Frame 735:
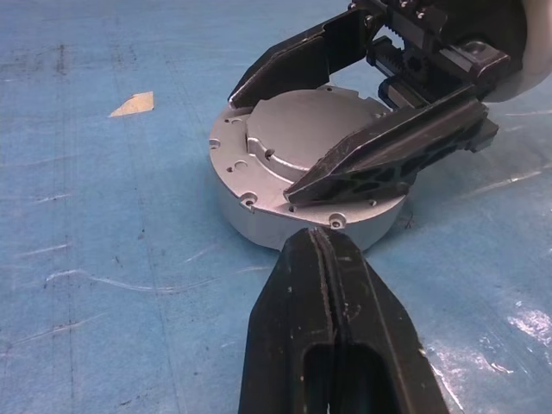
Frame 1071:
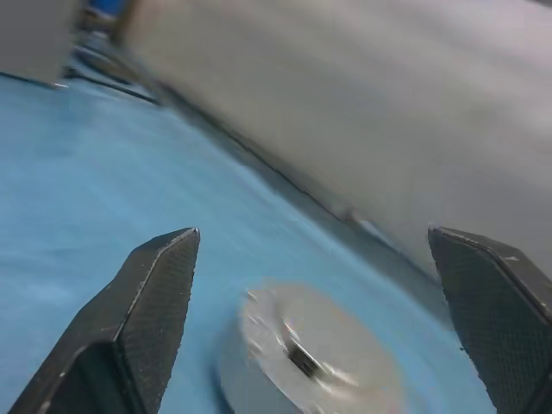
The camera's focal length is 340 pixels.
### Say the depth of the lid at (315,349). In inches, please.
Roughly 6.0 inches.

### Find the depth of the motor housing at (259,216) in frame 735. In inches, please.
Roughly 5.1 inches.

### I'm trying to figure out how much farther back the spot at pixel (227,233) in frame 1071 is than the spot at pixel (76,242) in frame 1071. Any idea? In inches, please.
Roughly 5.4 inches.

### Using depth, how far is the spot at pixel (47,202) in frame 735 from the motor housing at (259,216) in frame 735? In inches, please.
Roughly 4.6 inches.

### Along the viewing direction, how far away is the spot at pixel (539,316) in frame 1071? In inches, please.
Roughly 2.4 inches.

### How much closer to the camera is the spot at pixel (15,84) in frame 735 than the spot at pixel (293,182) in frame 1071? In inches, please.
17.8 inches.

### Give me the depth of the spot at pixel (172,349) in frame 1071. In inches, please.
Roughly 3.2 inches.

